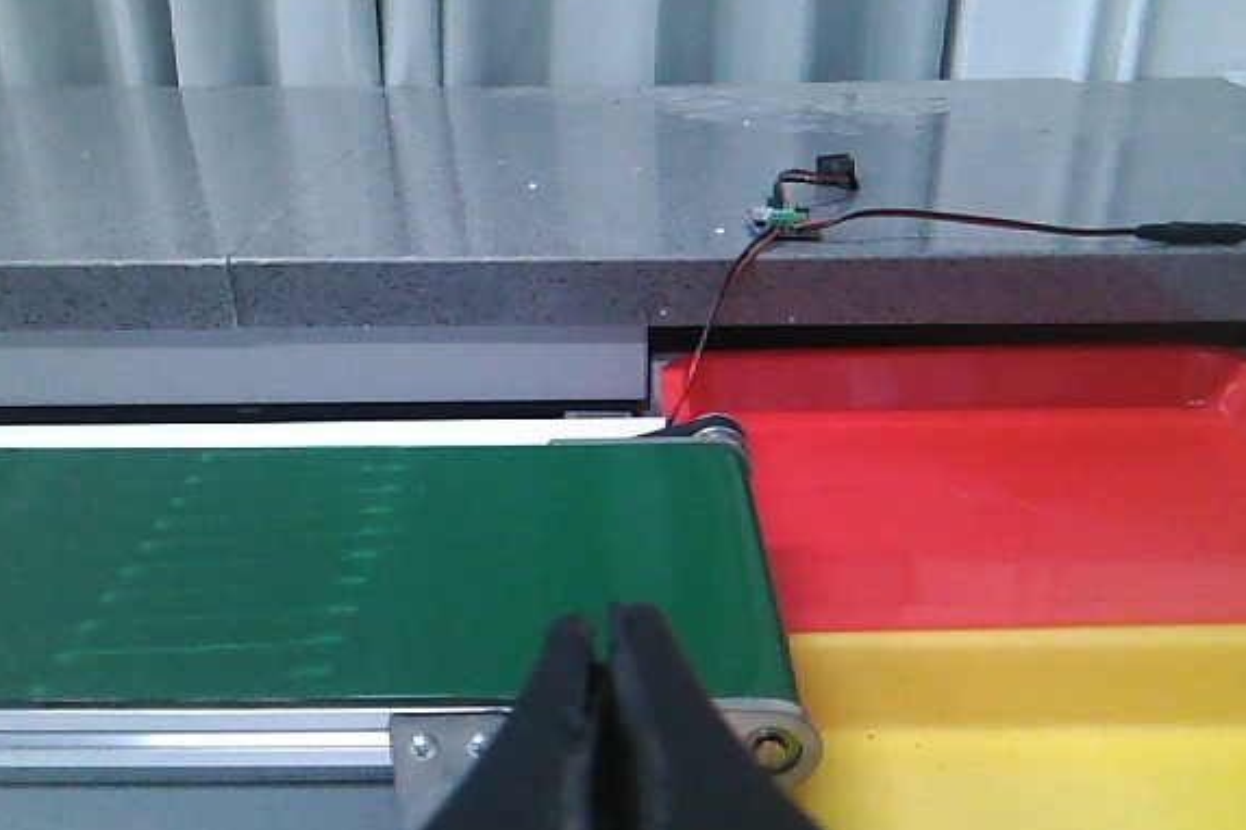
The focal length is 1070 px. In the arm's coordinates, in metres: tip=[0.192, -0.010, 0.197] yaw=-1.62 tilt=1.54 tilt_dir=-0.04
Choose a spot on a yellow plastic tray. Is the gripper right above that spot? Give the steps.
Yellow plastic tray: at (1073, 787)
Where the gripper would land: below the image
Gap right in the image ~ 0.140 m
Gap up in the image ~ 0.178 m
Image right, in the arm's axes = (cos(yaw), sin(yaw)) = (cos(-1.62), sin(-1.62)) = (-0.049, -0.999)
Image up, in the arm's axes = (-sin(yaw), cos(yaw)) = (0.999, -0.049)
Move = gap right * image right + gap up * image up = 0.140 * (-0.049, -0.999) + 0.178 * (0.999, -0.049) = (0.171, -0.149) m
Goal = tip + move = (0.192, -0.010) + (0.171, -0.149) = (0.363, -0.159) m
Length of the move = sqrt(0.171**2 + (-0.149)**2) = 0.227 m
Lined up (within 0.02 m)? 0.227 >= 0.02, so no
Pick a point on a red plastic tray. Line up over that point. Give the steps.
Red plastic tray: at (942, 487)
Where the gripper would land: below the image
Gap right in the image ~ 0.154 m
Gap up in the image ~ 0.373 m
Image right, in the arm's axes = (cos(yaw), sin(yaw)) = (cos(-1.62), sin(-1.62)) = (-0.049, -0.999)
Image up, in the arm's axes = (-sin(yaw), cos(yaw)) = (0.999, -0.049)
Move = gap right * image right + gap up * image up = 0.154 * (-0.049, -0.999) + 0.373 * (0.999, -0.049) = (0.365, -0.172) m
Goal = tip + move = (0.192, -0.010) + (0.365, -0.172) = (0.557, -0.182) m
Length of the move = sqrt(0.365**2 + (-0.172)**2) = 0.403 m
Lined up to begin with (within 0.02 m)? 0.403 >= 0.02, so no
